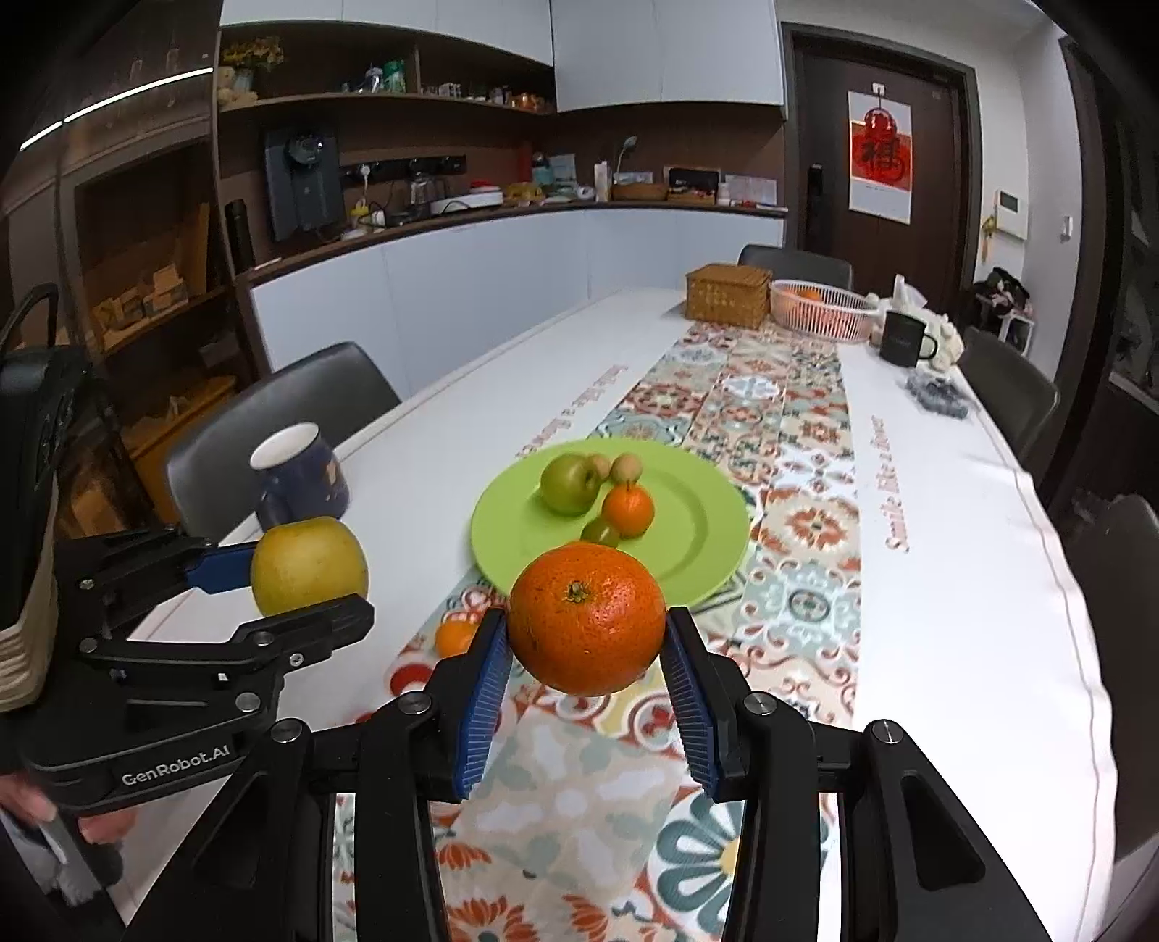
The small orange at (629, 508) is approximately four centimetres in width.
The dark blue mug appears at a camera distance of thirty-three centimetres.
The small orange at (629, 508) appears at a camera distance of thirty-three centimetres.
